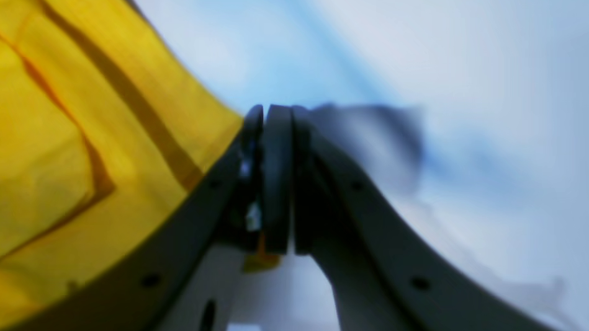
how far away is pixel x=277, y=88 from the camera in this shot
Approx. 13.4 centimetres.
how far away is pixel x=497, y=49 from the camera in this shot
Approx. 13.1 centimetres.
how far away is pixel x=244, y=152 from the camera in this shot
Approx. 9.4 centimetres.
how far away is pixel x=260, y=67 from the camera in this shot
Approx. 13.2 centimetres.
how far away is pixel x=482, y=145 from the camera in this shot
Approx. 14.0 centimetres.
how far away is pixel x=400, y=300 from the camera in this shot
Approx. 5.5 centimetres.
